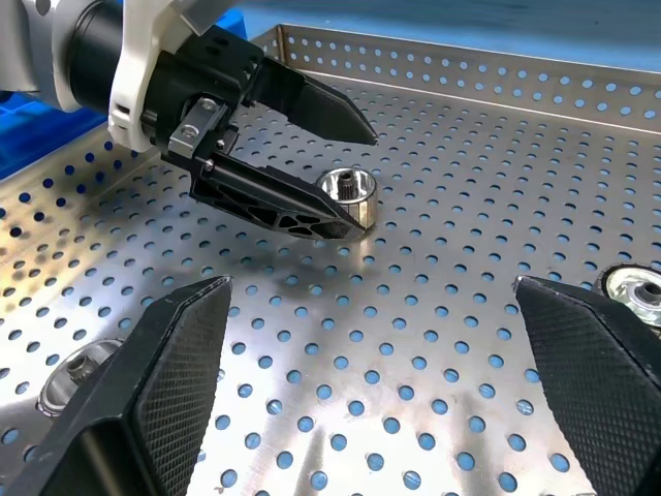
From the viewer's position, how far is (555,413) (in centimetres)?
8.7

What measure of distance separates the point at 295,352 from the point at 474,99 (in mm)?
285

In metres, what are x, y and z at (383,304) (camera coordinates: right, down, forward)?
(0.030, 0.027, 0.208)

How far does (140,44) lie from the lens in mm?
151

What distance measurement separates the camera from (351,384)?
180 millimetres

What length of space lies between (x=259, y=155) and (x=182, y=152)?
6.25 inches

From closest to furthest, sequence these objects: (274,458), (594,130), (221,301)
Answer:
(221,301), (274,458), (594,130)

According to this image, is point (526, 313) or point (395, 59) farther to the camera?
point (395, 59)

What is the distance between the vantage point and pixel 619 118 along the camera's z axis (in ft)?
1.001

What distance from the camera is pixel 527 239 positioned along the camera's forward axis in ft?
0.767

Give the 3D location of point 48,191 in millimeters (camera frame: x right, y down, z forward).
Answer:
(-178, -38, 260)

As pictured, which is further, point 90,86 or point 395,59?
point 395,59

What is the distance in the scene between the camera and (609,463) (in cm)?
6.9

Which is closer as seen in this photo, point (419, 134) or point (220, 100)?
point (220, 100)

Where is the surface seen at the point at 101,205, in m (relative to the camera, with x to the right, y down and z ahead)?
(-0.159, -0.033, 0.289)

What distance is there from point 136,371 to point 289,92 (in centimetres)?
19.7

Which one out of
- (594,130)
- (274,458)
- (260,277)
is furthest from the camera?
(594,130)

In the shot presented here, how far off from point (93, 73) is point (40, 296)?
0.440 feet

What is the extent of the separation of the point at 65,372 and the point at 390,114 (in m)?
0.301

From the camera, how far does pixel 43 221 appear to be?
0.863 ft

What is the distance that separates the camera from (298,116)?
240 mm

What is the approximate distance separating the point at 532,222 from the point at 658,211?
2.97 inches

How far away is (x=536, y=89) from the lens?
0.323 meters
